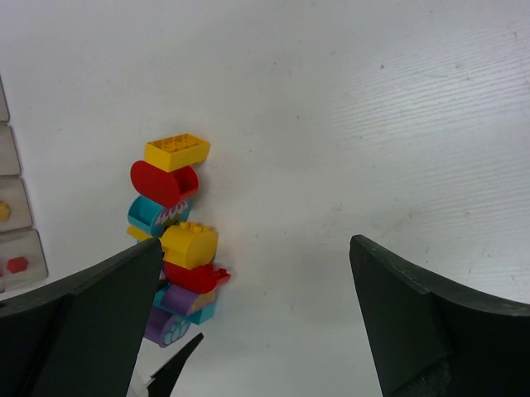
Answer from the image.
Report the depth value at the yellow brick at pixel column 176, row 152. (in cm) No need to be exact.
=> About 31 centimeters.
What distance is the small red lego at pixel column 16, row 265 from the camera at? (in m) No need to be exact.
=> About 0.45 meters.
